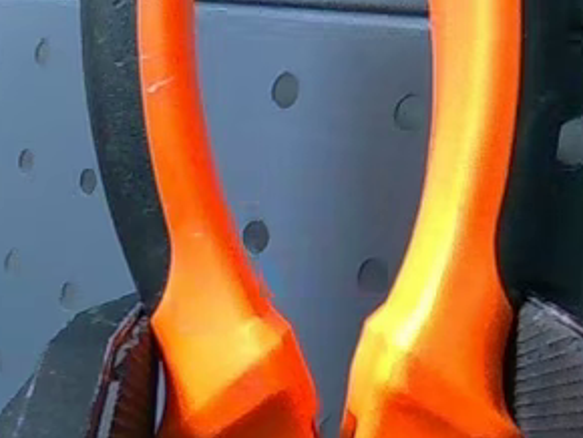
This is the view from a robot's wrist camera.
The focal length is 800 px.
Q1. Compare the depth of the spot at pixel (389, 79) and the spot at pixel (157, 109). Which is farther?
A1. The spot at pixel (389, 79).

Q2. Distance from camera: which is greater, the spot at pixel (469, 386) or the spot at pixel (332, 61)?
A2. The spot at pixel (332, 61).

Q3. Is the spot at pixel (31, 412) more distant from the camera than 50 millimetres?
A3. Yes.

Q4. Which of the spot at pixel (286, 95) and the spot at pixel (429, 396) is the camera farther from?
A4. The spot at pixel (286, 95).

Q5. Distance, the spot at pixel (157, 109) to the spot at pixel (469, 386)?
A5. 43 millimetres.

